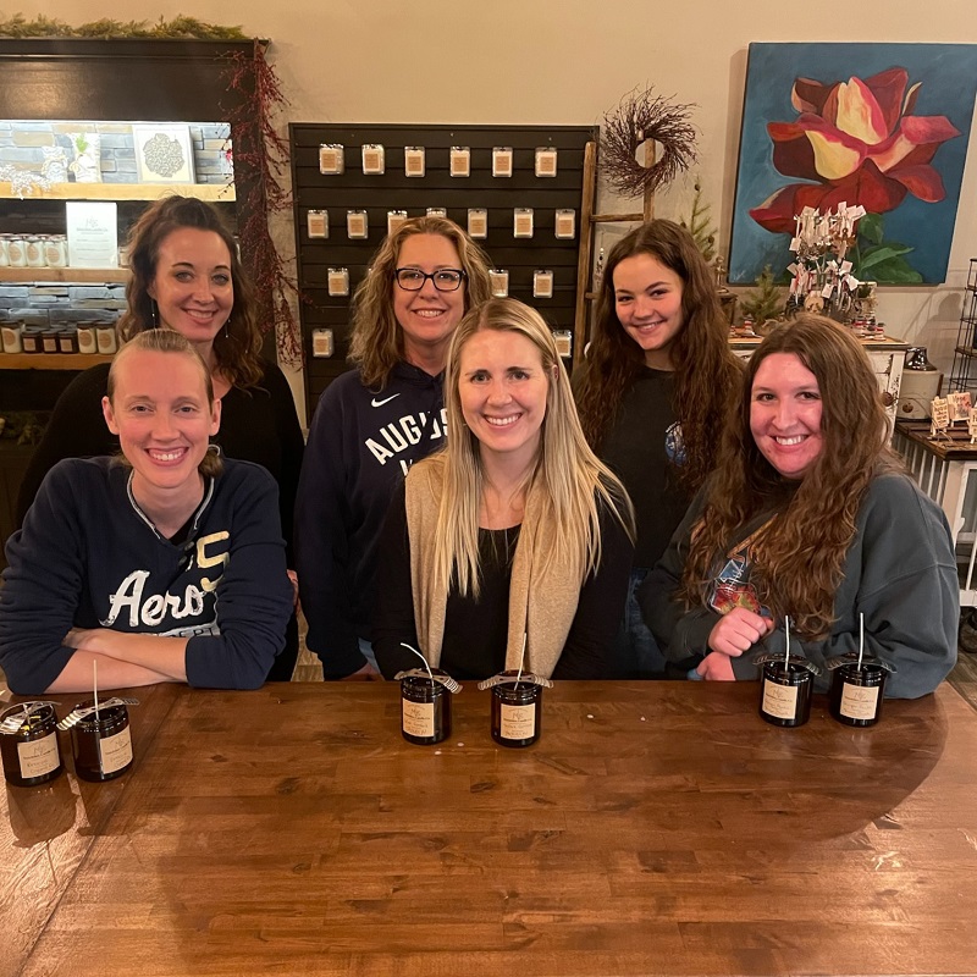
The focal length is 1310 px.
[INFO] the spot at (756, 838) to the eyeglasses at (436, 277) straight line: 1.23 m.
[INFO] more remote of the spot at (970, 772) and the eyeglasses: The eyeglasses.
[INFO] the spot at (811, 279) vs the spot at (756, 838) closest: The spot at (756, 838).
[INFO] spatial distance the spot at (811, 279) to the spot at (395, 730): 2.20 m.
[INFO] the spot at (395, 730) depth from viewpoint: 2.17 m.
